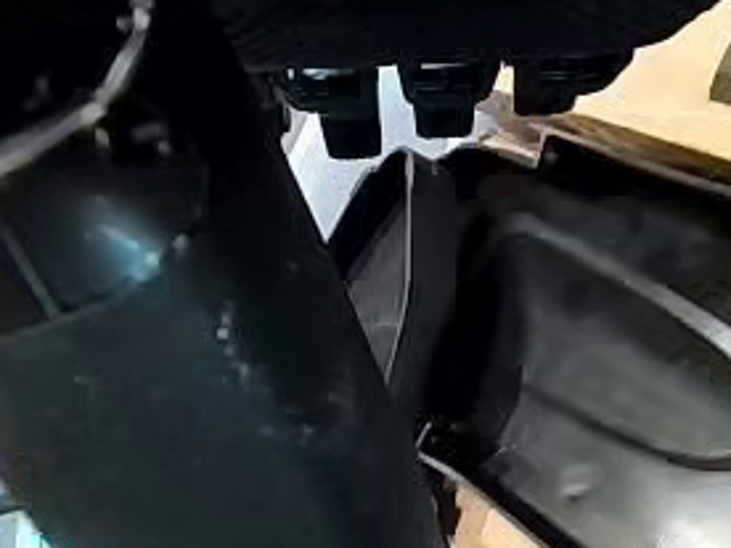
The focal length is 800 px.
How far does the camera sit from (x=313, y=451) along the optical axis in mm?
66

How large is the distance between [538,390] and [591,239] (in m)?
0.063

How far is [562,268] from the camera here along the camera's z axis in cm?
32.4

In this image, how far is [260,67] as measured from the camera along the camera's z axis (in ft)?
0.251

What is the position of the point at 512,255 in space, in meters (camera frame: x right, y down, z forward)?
(0.064, -0.008, 0.348)

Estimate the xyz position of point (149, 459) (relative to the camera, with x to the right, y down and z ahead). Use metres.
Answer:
(-0.017, 0.015, 0.063)

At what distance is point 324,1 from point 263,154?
0.042ft

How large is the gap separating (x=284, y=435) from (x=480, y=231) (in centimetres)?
30.5

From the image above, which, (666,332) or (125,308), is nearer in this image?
(125,308)

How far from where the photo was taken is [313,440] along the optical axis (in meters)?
0.066

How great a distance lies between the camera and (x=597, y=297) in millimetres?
305

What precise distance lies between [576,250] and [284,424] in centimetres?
27.3

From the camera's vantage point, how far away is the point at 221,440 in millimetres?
63

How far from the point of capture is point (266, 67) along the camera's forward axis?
7.8 centimetres

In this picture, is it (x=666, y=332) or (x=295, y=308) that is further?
(x=666, y=332)

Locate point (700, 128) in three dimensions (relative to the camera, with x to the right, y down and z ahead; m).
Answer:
(0.118, -0.051, 0.287)

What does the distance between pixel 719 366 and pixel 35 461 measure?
0.236 m

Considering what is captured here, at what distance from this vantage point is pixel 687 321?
267 millimetres

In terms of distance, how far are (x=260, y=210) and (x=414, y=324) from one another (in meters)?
0.289

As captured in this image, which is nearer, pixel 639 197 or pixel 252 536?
pixel 252 536

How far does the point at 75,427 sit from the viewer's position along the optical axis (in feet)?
0.198
